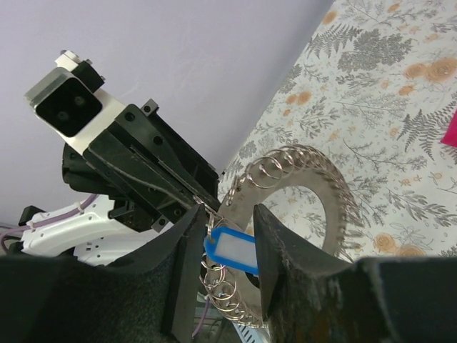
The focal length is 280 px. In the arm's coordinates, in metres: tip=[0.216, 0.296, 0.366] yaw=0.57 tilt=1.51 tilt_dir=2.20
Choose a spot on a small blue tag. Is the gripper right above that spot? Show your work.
Small blue tag: at (230, 248)
Going straight down, the gripper lands at: (440, 300)
Gap right in the image ~ -0.027 m
Gap up in the image ~ -0.007 m (as if seen from straight overhead; perspective puts the point's pixel above the landing spot)
Image right, in the arm's axes = (cos(yaw), sin(yaw)) = (cos(0.57), sin(0.57)) = (0.842, 0.540)
Image up, in the arm's axes = (-sin(yaw), cos(yaw)) = (-0.540, 0.842)
Move = gap right * image right + gap up * image up = -0.027 * (0.842, 0.540) + (-0.007) * (-0.540, 0.842) = (-0.019, -0.020) m
New position = tip + move = (0.216, 0.296) + (-0.019, -0.020) = (0.197, 0.276) m
Length of the move = sqrt((-0.019)**2 + (-0.020)**2) = 0.028 m
Lined up (within 0.02 m)? 0.028 >= 0.02, so no
